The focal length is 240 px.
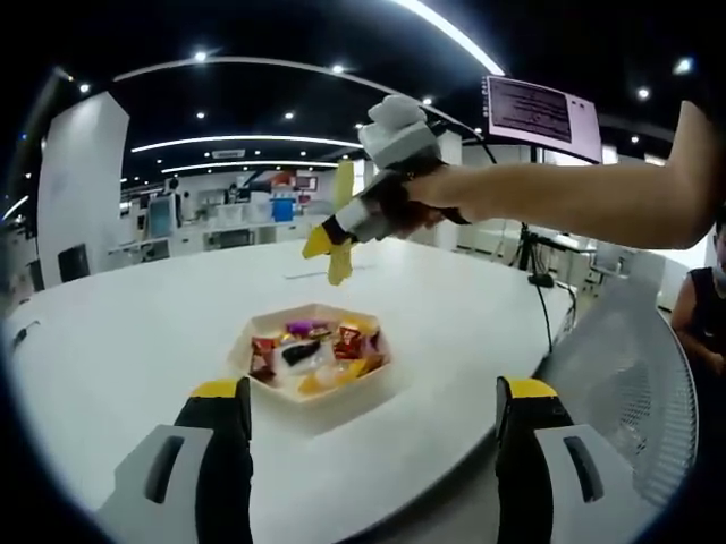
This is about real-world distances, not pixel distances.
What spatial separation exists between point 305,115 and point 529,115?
406.9 centimetres

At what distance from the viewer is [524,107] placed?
2.197 ft

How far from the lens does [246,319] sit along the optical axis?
39.3cm

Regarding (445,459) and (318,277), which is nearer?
(445,459)

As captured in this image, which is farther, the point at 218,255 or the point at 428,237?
the point at 428,237

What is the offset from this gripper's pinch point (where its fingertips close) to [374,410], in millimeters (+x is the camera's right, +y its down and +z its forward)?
(5, 89, 96)

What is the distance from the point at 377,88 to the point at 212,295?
11.337ft

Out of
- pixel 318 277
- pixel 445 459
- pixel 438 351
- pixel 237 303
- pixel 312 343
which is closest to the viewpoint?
pixel 445 459

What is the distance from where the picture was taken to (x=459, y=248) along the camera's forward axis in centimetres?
473.4

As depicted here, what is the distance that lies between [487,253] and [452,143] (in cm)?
221.5

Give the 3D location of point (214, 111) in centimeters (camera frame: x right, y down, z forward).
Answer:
(-261.2, -271.4, 262.3)

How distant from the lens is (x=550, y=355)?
0.962 ft

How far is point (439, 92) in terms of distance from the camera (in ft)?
8.704

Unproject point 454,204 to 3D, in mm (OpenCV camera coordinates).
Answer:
(76, -66, 208)

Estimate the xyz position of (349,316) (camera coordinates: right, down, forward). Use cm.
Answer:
(-3.5, 6.4, 36.5)

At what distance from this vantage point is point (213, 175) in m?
4.730

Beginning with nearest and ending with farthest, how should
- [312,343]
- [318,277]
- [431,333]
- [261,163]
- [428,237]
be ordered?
[312,343] < [431,333] < [318,277] < [428,237] < [261,163]

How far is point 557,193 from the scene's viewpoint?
16.0 cm

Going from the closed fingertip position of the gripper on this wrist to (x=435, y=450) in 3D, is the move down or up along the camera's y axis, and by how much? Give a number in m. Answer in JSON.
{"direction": "down", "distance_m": 0.108}

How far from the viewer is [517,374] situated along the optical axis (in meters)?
0.263

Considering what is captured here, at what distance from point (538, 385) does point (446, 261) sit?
815 mm

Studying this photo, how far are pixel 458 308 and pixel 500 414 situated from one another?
0.405m

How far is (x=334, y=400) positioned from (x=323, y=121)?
4.883 metres

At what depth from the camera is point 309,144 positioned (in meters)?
4.881

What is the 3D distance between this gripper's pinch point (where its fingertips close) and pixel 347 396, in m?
0.144

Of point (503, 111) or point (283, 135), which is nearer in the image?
point (503, 111)

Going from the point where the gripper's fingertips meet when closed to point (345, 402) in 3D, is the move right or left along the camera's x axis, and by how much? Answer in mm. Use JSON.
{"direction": "left", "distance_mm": 26}
